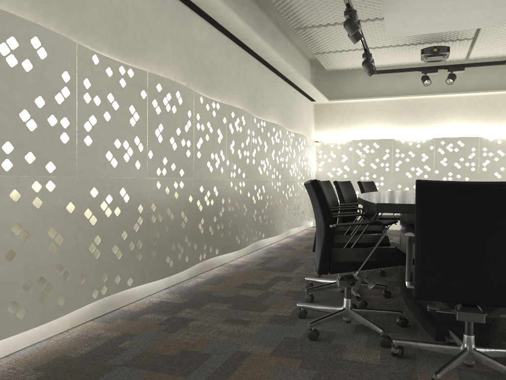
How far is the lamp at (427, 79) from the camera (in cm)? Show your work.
Endpoints: (427, 68), (427, 86)
True span ≈ 20.3 cm
Apparent span = 86 − 68 = 18 px
Focal length ≈ 440 px
Depth = focal length × true span ÷ apparent span = 440 × 20.3 ÷ 18 = 496.2 cm
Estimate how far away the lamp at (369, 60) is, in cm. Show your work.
Endpoints: (365, 49), (370, 75)
True span ≈ 26.9 cm
Apparent span = √((370 − 365)² + (75 − 49)²) = 26 px
Depth = focal length × true span ÷ apparent span = 440 × 26.9 ÷ 26 = 455.2 cm
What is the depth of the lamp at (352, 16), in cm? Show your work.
Endpoints: (347, 0), (352, 35)
True span ≈ 27.6 cm
Apparent span = √((352 − 347)² + (35 − 0)²) = 35 px
Depth = focal length × true span ÷ apparent span = 440 × 27.6 ÷ 35 = 347.0 cm
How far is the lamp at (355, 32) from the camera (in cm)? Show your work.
Endpoints: (350, 18), (355, 43)
True span ≈ 21.2 cm
Apparent span = √((355 − 350)² + (43 − 18)²) = 25 px
Depth = focal length × true span ÷ apparent span = 440 × 21.2 ÷ 25 = 373.1 cm
